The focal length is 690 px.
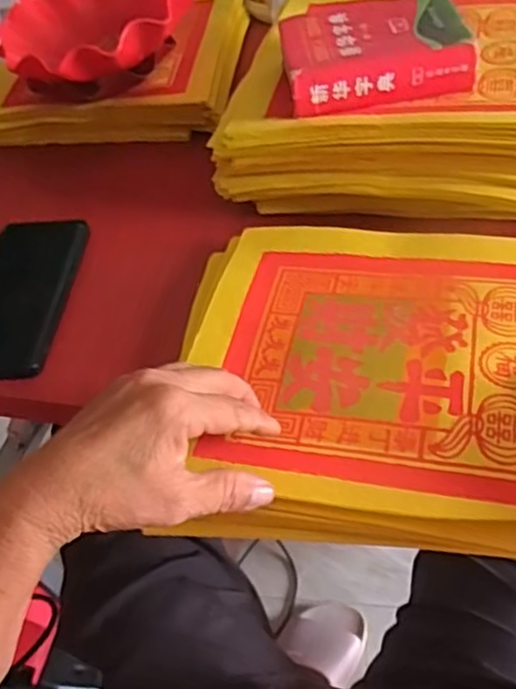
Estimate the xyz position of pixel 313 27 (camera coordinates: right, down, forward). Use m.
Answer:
(0.042, -0.244, 0.548)

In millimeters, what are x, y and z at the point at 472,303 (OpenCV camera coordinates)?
(135, -25, 438)

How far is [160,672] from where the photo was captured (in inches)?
17.23

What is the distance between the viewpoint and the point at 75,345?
48.8 cm

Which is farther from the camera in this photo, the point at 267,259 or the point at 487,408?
the point at 267,259

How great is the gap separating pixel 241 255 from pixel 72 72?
240 mm

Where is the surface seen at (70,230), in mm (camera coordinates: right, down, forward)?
(-154, -93, 570)

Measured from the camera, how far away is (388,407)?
0.393m

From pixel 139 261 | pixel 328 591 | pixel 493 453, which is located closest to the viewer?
pixel 493 453

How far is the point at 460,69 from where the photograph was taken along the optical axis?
1.649 feet

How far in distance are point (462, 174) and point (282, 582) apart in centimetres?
63.2

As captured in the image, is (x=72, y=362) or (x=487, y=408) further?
(x=72, y=362)

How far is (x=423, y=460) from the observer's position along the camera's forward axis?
1.208ft

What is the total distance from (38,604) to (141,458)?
13.01 inches

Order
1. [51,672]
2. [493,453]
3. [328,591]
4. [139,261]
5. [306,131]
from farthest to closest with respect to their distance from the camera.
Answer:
[328,591] > [139,261] > [306,131] > [493,453] > [51,672]

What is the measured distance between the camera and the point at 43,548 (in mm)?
297

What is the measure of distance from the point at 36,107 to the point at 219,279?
309 millimetres

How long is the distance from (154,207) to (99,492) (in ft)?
1.194

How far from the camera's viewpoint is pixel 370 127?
0.498 meters

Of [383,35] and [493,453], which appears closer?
[493,453]

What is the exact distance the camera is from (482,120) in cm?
48.3

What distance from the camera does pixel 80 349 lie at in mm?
487

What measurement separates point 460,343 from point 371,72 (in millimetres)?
216
